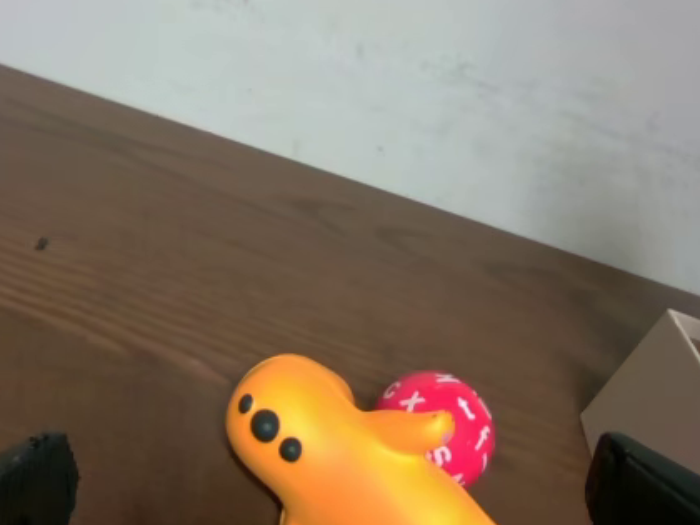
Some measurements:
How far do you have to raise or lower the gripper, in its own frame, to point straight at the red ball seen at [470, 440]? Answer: Move 12.1 centimeters down.
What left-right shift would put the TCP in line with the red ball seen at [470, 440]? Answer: Something like 7.4 centimeters to the right.
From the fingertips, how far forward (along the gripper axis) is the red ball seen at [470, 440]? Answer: Estimated 13.3 centimeters.
